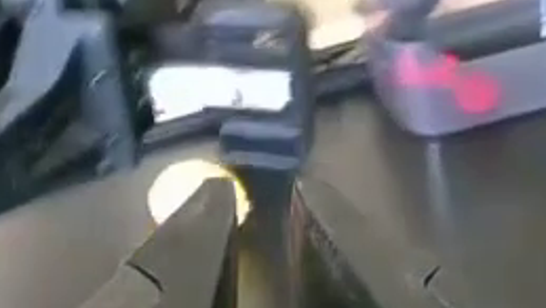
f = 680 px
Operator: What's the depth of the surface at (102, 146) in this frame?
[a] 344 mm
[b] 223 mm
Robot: b
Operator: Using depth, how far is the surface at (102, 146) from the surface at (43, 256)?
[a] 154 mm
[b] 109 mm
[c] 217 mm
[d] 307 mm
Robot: d
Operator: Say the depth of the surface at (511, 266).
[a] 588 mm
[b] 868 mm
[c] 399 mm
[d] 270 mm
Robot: c
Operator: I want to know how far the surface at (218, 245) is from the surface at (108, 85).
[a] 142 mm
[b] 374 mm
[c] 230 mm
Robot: a
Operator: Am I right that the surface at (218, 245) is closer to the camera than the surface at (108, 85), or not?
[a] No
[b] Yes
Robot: b
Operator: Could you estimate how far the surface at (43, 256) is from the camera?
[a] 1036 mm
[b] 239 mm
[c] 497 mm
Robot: c
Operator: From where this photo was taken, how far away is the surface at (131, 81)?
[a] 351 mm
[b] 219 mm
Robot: b
